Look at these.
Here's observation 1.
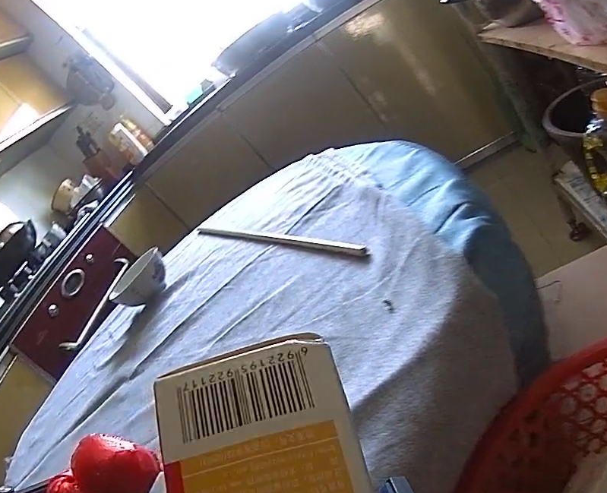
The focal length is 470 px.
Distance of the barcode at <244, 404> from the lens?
~0.10 m
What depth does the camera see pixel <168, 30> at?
~2.07 m
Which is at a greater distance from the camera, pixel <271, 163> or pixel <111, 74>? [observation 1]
Pixel <111, 74>
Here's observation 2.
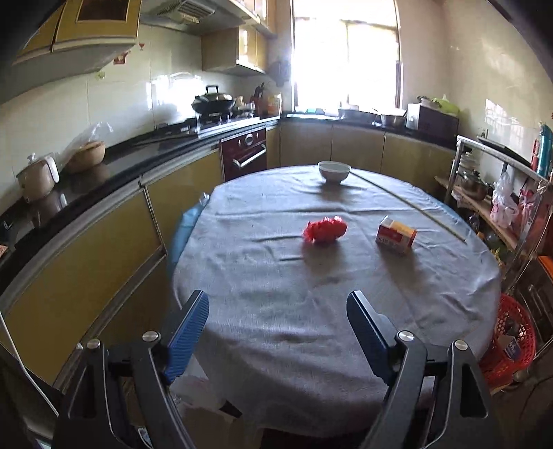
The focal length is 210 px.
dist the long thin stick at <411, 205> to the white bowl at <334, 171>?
~0.28 m
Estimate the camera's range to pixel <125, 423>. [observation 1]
~0.47 m
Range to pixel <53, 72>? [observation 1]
~2.06 m
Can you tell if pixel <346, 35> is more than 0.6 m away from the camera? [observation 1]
Yep
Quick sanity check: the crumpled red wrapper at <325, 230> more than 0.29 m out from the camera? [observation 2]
Yep
